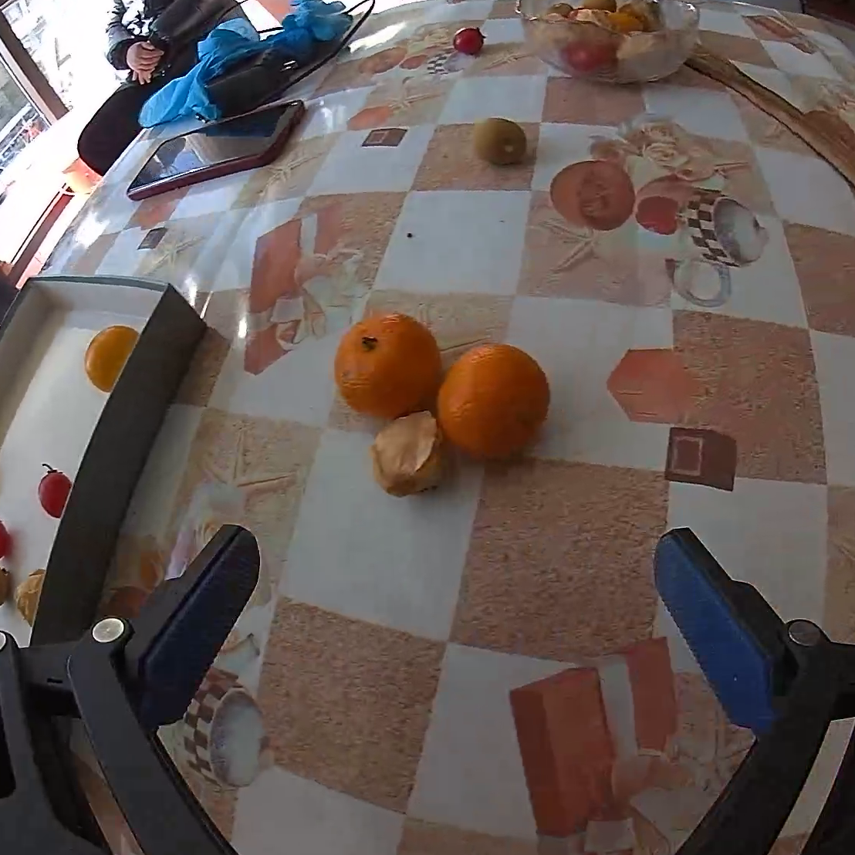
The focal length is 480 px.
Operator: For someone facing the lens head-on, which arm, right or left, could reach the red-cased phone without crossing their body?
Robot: Right
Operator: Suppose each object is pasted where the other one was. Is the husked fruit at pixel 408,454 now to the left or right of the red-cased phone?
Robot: Left
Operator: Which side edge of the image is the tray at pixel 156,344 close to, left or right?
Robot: Left
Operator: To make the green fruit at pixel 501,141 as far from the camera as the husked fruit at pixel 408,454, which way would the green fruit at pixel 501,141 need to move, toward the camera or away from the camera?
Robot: Toward the camera
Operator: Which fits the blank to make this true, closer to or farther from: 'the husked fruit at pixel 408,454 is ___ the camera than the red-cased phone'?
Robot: Closer to
